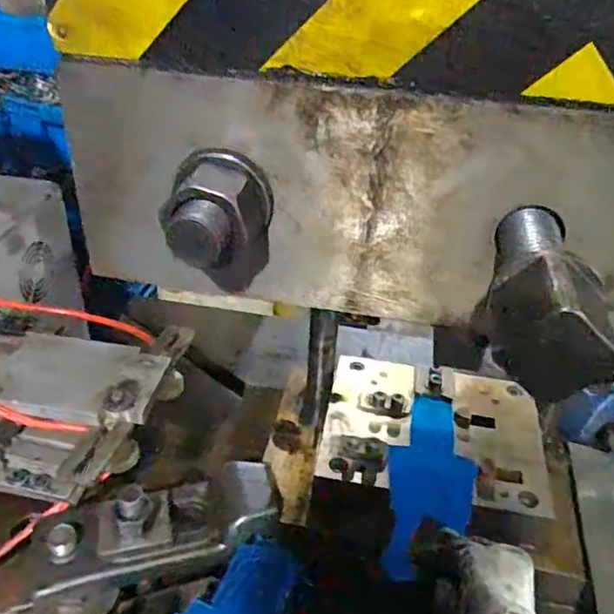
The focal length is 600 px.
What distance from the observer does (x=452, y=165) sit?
9.19 inches

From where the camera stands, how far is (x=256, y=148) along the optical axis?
244 millimetres

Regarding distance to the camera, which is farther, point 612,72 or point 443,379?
point 443,379

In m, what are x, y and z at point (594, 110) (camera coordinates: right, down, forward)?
(0.101, -0.069, 0.211)

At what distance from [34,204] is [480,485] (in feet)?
2.966

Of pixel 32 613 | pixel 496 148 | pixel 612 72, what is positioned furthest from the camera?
pixel 32 613

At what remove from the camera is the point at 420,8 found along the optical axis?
208mm

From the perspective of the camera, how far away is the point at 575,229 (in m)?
0.235

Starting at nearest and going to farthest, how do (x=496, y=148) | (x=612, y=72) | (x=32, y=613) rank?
(x=612, y=72) → (x=496, y=148) → (x=32, y=613)

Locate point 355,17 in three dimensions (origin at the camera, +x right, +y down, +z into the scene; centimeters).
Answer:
(1.7, -10.3, 21.3)

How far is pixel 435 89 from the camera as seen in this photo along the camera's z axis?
219 mm

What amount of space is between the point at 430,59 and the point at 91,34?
0.435ft

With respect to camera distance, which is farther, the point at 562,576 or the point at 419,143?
the point at 562,576

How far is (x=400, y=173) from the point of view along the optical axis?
0.240 meters

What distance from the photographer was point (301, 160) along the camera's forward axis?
0.801 feet

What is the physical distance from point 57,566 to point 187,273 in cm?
54.2

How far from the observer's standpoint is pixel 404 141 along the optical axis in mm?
231

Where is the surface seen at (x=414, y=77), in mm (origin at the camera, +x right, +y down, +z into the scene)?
(39, -84, 219)

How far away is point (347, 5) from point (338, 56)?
1.7cm

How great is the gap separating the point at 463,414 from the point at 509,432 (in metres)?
0.043

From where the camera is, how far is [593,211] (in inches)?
9.00

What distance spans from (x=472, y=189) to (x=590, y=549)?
1.316 ft
